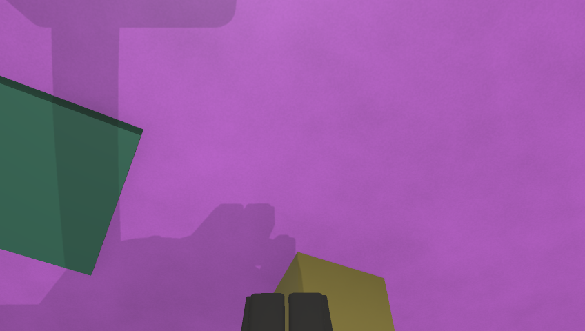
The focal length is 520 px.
Does the ray from the fingers go within 2 centimetres of the surface at column 251, row 67?
Answer:
no
State the distance between the gripper fingertips and the tile near column 58, row 176. I need it in cm.
Answer:
11.6
how far is the surface at column 290, row 127 in front of gripper along the direction its pointing
I need it in cm.
Answer:
7.7
How much reach is still needed along the approach axis to get level with the surface at column 497, row 21? I need it in cm.
Answer:
7.5
How far ahead of your fingertips is the surface at column 251, row 67, counting only the way the gripper faces? I need it in cm.
Answer:
7.6
